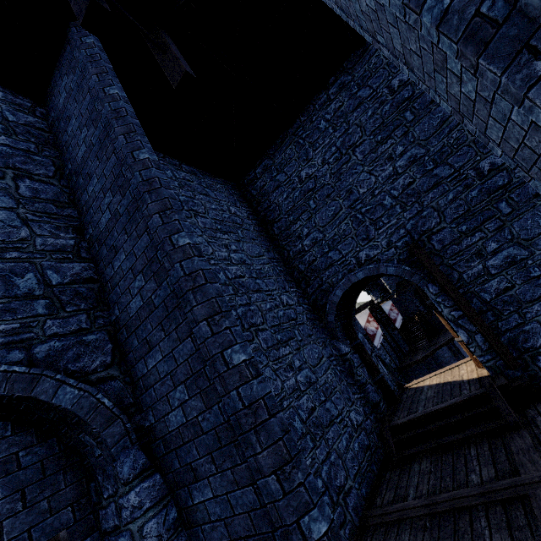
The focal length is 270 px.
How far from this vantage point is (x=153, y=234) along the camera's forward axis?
3.32 meters

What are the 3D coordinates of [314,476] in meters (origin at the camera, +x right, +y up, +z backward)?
(0.79, -3.65, -4.80)

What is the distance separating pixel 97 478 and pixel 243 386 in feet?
7.36

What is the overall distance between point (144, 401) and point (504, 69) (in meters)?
4.48

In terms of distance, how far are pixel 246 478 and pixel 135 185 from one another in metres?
3.58

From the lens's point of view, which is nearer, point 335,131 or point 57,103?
point 57,103

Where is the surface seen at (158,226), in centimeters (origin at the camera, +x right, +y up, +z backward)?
(-135, 54, -326)

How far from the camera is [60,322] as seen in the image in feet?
11.2

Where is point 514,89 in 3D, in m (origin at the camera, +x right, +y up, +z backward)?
(1.47, 1.09, -1.63)

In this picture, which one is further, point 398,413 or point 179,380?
point 398,413

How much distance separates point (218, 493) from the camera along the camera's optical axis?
2.66 m

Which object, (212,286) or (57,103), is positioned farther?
(57,103)

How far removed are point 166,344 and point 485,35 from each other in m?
3.72

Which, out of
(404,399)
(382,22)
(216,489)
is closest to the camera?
(216,489)

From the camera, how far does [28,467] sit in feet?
9.73

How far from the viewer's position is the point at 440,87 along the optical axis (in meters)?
2.89

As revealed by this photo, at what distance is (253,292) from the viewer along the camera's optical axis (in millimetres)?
6926

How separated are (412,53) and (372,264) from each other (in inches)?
222

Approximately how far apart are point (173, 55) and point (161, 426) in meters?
5.72

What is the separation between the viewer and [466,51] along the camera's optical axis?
5.73 ft

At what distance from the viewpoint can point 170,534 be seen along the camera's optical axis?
275cm

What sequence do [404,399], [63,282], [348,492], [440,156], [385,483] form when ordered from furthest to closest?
[404,399] → [440,156] → [385,483] → [348,492] → [63,282]

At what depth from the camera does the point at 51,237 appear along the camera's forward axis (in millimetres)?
4004
